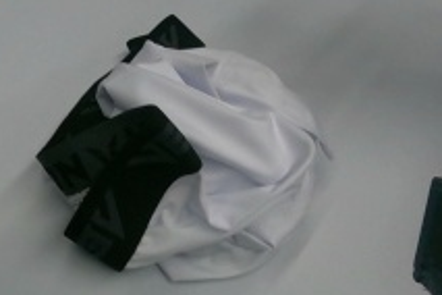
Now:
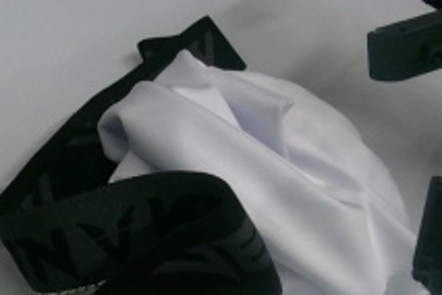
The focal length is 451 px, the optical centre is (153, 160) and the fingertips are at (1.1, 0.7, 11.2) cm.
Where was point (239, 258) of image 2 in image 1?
[171, 147]
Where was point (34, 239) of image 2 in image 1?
[62, 162]
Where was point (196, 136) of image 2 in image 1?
[150, 90]
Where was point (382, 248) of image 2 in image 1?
[286, 145]
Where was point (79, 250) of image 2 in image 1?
[88, 163]
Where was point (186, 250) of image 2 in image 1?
[141, 148]
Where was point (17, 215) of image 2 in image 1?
[52, 149]
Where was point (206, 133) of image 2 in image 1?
[157, 88]
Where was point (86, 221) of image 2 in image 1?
[90, 146]
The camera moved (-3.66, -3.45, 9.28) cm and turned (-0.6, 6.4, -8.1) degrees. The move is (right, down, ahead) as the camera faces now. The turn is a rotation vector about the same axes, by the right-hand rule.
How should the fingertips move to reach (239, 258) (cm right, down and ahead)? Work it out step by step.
Match in image 1: (171, 147)
Lens distortion: small
With the camera's turn undone = (171, 147) rotated by (0.6, -6.4, 8.1) degrees = (123, 141)
Shift in y = 141 - 258 = -117 px
Pixels from centre = 141 - 160 = -19 px
Depth = (focal length * move down - pixels from centre * move ahead) / shift = (451 * (-3.45) - (-19) * 9.28) / (-117) = (-1555.95 - (-176.32)) / (-117) = -1379.63 / (-117) = 11.8 cm
Right of the camera = (x - centre x) * depth / focal length = (239 - 153) * 11.8 / 451 = 2.3 cm
Down from the camera = (y - centre y) * depth / focal length = (258 - 160) * 11.8 / 451 = 2.6 cm
Offset = (right, down, depth) - fingertips = (2.3, 2.6, 11.8) - (1.1, 0.7, 11.2) = (1.2, 1.9, 0.6) cm
Between the fingers? no
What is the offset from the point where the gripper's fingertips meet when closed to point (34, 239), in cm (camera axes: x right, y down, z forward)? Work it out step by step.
Match in image 1: (62, 162)
Lens distortion: small
With the camera's turn undone = (62, 162) rotated by (0.6, -6.4, 8.1) degrees = (9, 140)
Shift in y = 140 - 239 = -99 px
Pixels from centre = 140 - 160 = -20 px
Depth = (focal length * move down - pixels from centre * move ahead) / shift = (451 * (-3.45) - (-20) * 9.28) / (-99) = (-1555.95 - (-185.6)) / (-99) = -1370.35 / (-99) = 13.8 cm
Right of the camera = (x - centre x) * depth / focal length = (34 - 153) * 13.8 / 451 = -3.6 cm
Down from the camera = (y - centre y) * depth / focal length = (239 - 160) * 13.8 / 451 = 2.4 cm
Offset = (right, down, depth) - fingertips = (-3.6, 2.4, 13.8) - (1.1, 0.7, 11.2) = (-4.7, 1.7, 2.6) cm
Between the fingers? no
